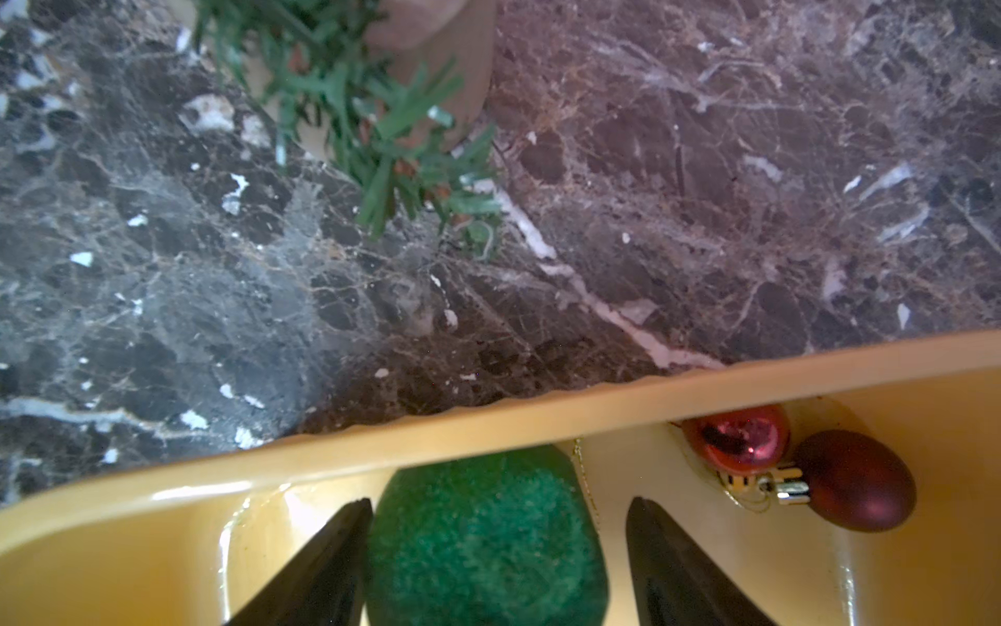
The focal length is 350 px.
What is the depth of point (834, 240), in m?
0.13
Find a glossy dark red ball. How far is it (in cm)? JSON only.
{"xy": [863, 490], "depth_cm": 10.2}
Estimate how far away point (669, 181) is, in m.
0.12
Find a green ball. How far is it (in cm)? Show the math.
Position in the image: (485, 549)
Opposite edges: (369, 536), (596, 536)
Apparent span = 596 - 369 = 227 px
True span ≈ 5.1 cm
Depth = focal length · true span / apparent span = 350 · 5.1 / 227 = 7.9 cm
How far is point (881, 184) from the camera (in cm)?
13.1
